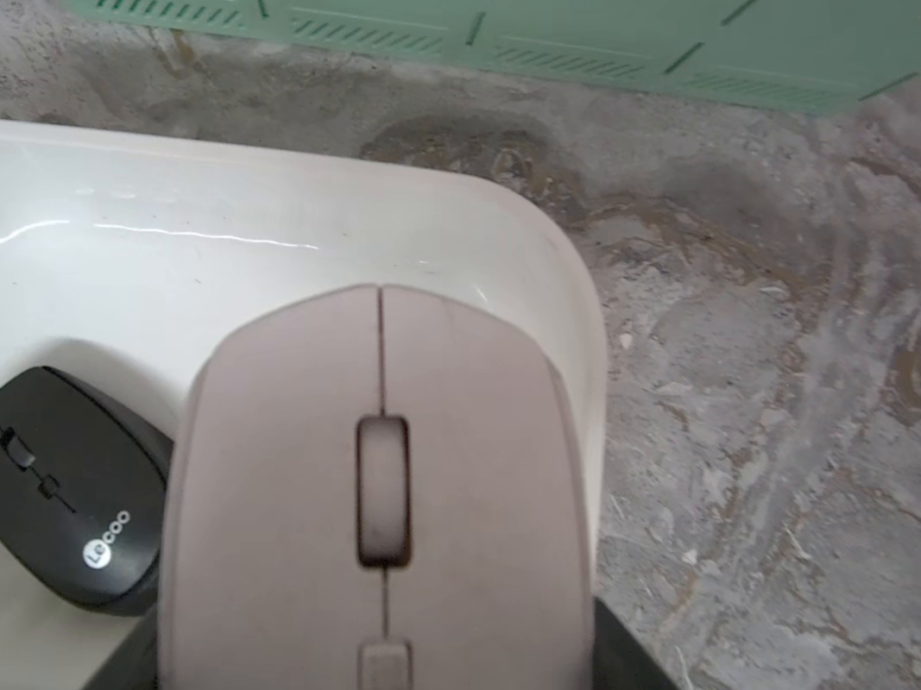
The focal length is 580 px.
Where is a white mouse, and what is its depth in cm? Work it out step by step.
Pixel: (376, 598)
Endpoints: (164, 554), (588, 554)
Size in pixels = 588 − 164 = 424 px
Physical size ≈ 5.6 cm
Depth = focal length × physical size ÷ size in pixels = 580 × 5.6 ÷ 424 = 7.7 cm
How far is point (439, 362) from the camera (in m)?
0.08
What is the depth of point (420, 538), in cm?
7.6
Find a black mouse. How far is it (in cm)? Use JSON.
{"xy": [66, 461], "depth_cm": 20.5}
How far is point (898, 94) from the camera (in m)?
0.25
